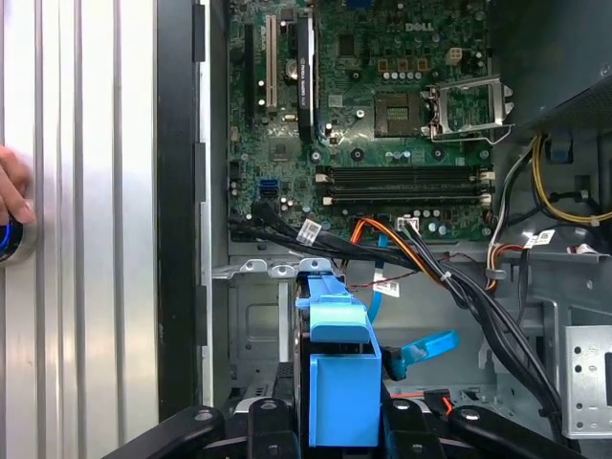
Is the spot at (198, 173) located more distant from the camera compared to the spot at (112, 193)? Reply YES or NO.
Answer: NO.
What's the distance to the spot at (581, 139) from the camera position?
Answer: ~0.350 metres.
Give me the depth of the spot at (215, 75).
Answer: ~0.314 metres.
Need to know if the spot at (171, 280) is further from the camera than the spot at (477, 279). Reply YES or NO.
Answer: NO.
